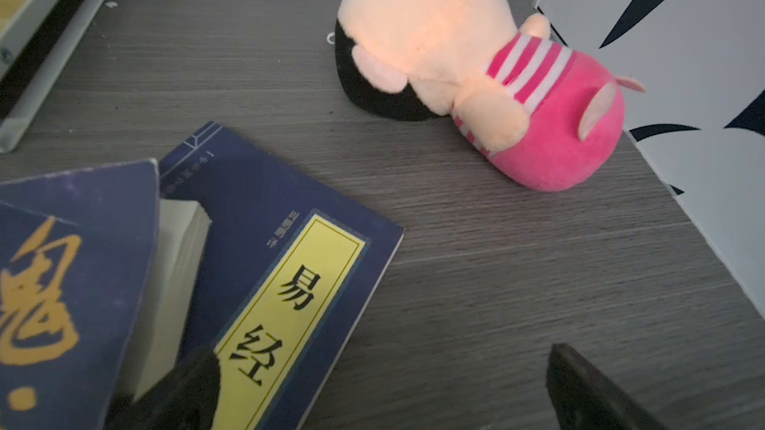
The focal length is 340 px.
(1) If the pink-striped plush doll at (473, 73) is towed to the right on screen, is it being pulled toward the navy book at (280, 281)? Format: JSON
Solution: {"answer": "no"}
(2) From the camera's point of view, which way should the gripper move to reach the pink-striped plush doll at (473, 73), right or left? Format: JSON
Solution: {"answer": "right"}
